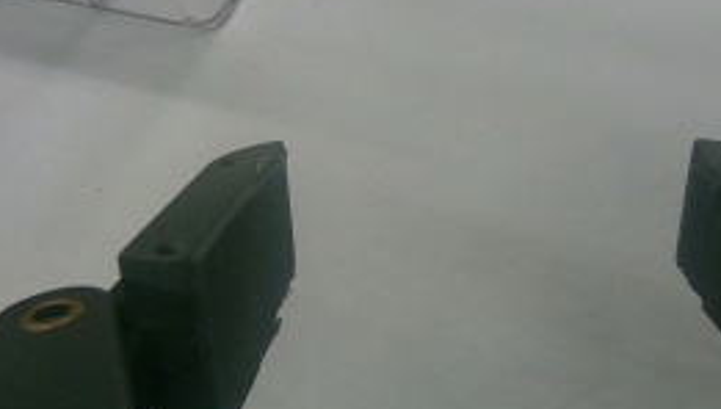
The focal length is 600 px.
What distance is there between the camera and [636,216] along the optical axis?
128mm

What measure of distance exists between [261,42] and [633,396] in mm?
133

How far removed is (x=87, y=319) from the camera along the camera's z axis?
7.1cm

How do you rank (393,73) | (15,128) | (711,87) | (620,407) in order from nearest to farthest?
1. (620,407)
2. (711,87)
3. (393,73)
4. (15,128)

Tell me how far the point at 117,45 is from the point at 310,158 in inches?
3.01

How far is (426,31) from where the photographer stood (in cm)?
16.4

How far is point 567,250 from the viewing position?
129 millimetres

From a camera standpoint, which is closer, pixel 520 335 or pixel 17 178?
pixel 520 335

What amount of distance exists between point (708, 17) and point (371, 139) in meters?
0.094

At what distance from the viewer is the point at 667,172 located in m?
0.131

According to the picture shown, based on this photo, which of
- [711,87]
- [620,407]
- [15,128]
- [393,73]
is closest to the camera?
[620,407]

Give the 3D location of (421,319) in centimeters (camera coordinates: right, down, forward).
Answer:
(1.4, 2.5, 13.1)

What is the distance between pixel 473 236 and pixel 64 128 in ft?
0.389

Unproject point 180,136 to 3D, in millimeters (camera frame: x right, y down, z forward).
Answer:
(-47, -18, 168)

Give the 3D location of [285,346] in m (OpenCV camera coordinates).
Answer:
(-0.016, 0.031, 0.136)

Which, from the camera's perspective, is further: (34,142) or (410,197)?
(34,142)

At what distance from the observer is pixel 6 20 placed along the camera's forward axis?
203 millimetres

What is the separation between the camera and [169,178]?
0.163 meters

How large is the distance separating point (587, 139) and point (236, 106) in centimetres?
9.3

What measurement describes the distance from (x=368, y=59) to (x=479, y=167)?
0.046 meters

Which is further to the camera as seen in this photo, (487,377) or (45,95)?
(45,95)

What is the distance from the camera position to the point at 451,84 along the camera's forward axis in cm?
15.5

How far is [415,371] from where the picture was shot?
0.416ft
